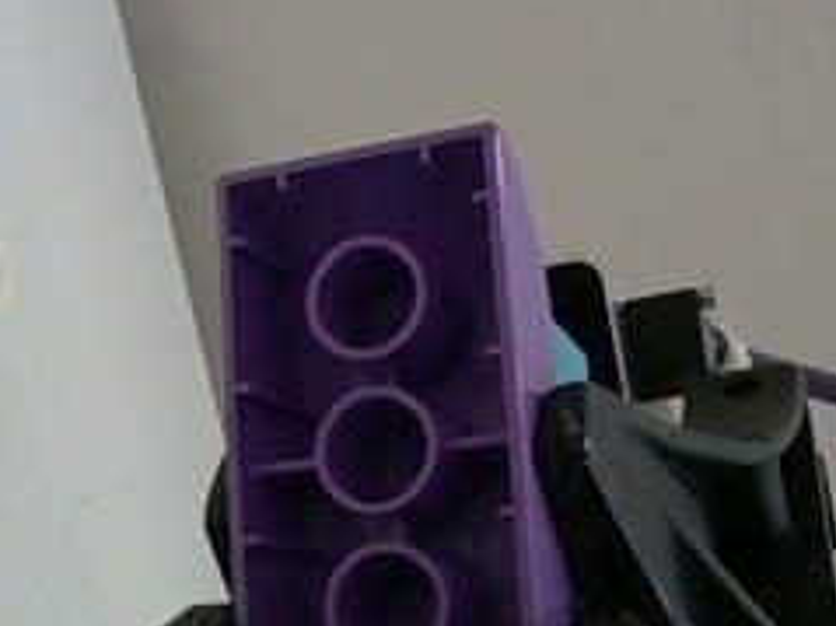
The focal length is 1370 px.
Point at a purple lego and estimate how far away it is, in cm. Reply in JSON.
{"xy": [386, 449], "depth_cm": 14.4}
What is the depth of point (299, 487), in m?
0.147
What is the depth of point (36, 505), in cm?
50.6
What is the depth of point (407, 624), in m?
0.143
